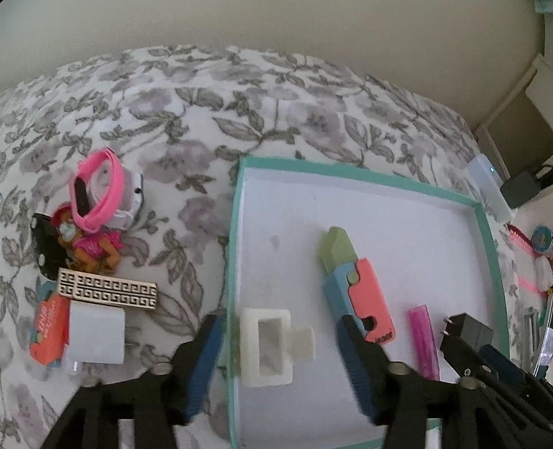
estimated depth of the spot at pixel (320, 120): 282 mm
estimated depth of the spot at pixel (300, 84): 325 mm
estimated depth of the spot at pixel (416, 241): 232 mm
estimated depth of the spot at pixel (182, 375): 66 mm
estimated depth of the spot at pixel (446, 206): 258 mm
